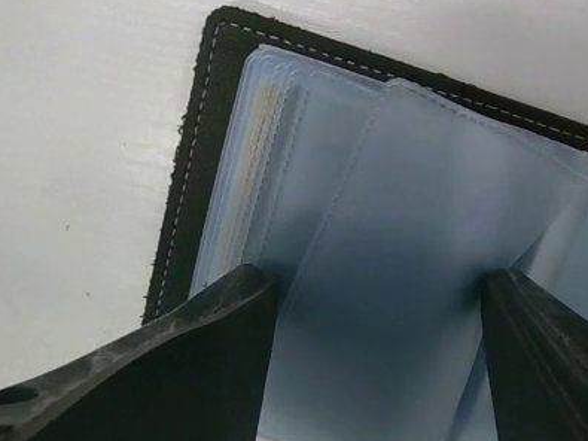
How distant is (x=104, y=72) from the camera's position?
16.1 centimetres

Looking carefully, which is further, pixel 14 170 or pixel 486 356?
pixel 14 170

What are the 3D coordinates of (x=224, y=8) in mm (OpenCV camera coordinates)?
(-15, -49, 149)

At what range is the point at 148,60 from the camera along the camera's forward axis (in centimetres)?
15.8

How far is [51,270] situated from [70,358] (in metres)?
0.03

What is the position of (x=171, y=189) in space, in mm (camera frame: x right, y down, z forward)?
(-30, -8, 166)

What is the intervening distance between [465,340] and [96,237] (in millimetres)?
98

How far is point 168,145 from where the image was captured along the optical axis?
16.3 centimetres

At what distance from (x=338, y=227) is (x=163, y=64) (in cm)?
5.7

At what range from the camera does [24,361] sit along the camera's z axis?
0.19m

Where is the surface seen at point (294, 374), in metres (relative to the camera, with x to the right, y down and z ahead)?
(0.001, 0.037, 0.159)

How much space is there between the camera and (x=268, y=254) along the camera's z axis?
0.509 feet

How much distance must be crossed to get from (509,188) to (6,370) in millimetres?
149

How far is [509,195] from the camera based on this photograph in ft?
0.44

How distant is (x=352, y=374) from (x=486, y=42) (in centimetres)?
8.4

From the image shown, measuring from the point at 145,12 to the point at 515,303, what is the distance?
0.11m

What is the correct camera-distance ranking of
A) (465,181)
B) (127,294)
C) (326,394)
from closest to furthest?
(465,181) → (326,394) → (127,294)

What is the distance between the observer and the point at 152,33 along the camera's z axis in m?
0.15

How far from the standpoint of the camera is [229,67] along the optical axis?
15.3 cm

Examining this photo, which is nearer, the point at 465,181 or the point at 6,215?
the point at 465,181

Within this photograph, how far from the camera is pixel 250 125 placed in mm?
154

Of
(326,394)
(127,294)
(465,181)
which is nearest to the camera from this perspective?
(465,181)

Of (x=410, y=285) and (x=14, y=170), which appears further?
(x=14, y=170)
